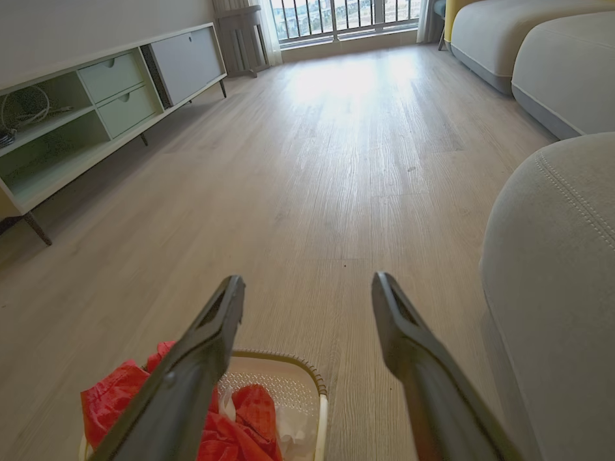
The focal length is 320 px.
Measure the surface at column 505, row 209 to the surface at column 429, row 81, straight line. (in metres)
Answer:
Around 1.82 metres, point to point.
What's the spatial distance between the surface at column 19, row 221 and the surface at column 137, row 52 in metres?
Answer:
Approximately 0.96 metres.
Depth estimate for the surface at column 19, row 221, please. (in metres)
Answer:
I'd say 1.38 metres.
